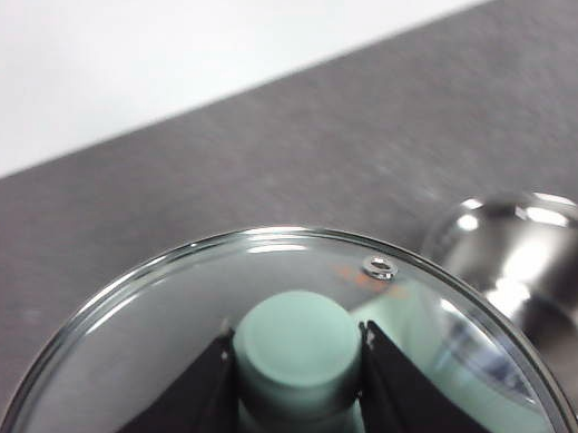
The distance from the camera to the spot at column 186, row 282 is 174 mm.
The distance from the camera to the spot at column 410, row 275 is 171 mm.
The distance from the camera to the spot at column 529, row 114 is 631 mm.
